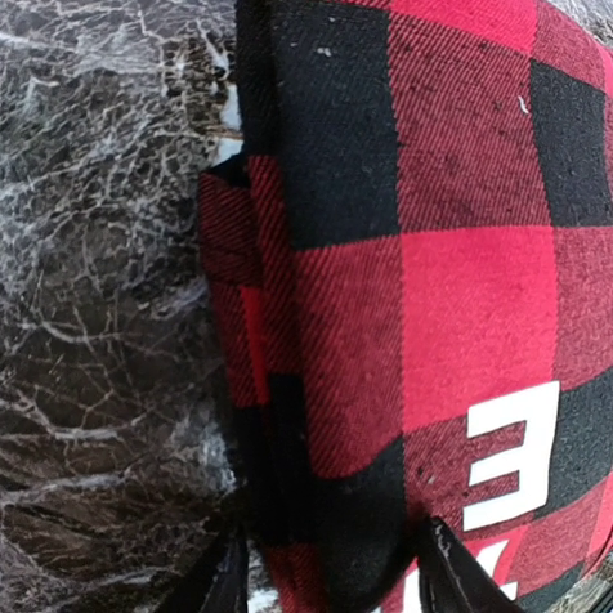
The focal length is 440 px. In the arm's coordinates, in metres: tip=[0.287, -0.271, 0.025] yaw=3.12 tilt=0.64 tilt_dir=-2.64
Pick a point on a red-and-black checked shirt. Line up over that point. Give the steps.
Red-and-black checked shirt: pixel (451, 249)
Spot straight below the gripper: (334, 539)
Error right in the image ≈ 0.014 m
Error up in the image ≈ 0.065 m
Image right, in the arm's axes = (cos(yaw), sin(yaw)) = (cos(3.12), sin(3.12)) = (-1.000, 0.022)
Image up, in the arm's axes = (-sin(yaw), cos(yaw)) = (-0.022, -1.000)
Move = error right × image right + error up × image up = 0.014 × (-1.000, 0.022) + 0.065 × (-0.022, -1.000) = (-0.015, -0.065) m
Goal = tip + move = (0.287, -0.271) + (-0.015, -0.065) = (0.272, -0.336) m
Length of the move = √((-0.015)² + (-0.065)²) = 0.067 m
Lined up before the move (within 0.02 m)? 0.067 ≥ 0.02, so no
